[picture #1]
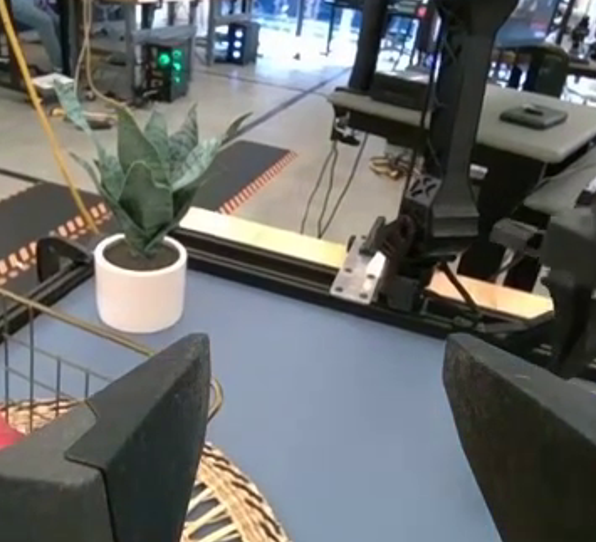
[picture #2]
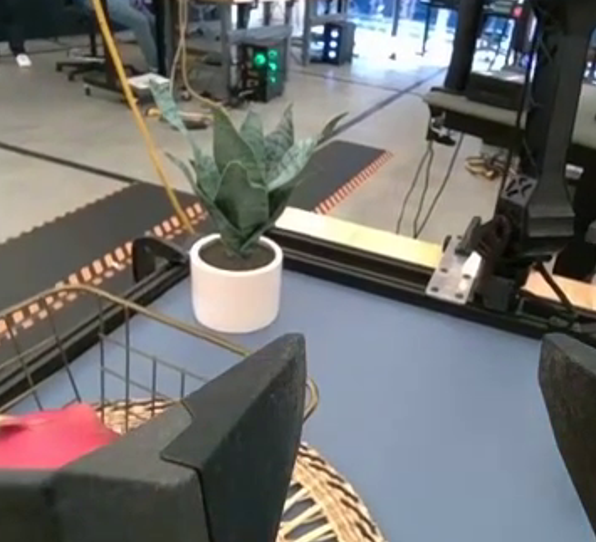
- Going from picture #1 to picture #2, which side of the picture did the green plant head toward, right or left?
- right
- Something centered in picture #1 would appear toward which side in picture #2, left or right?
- right
